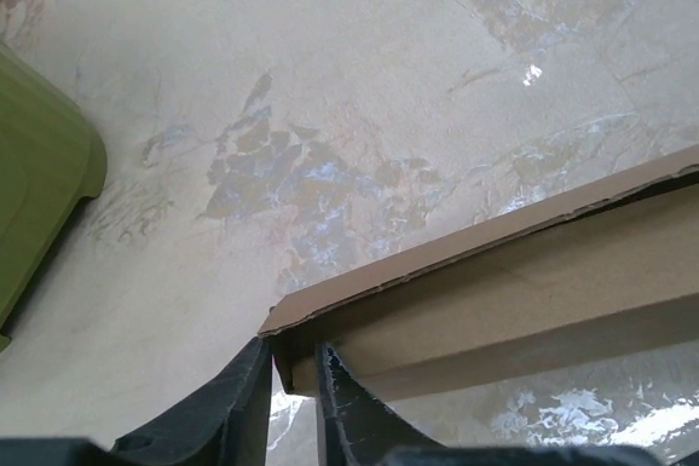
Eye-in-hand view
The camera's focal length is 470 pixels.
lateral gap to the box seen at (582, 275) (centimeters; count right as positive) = 7.9
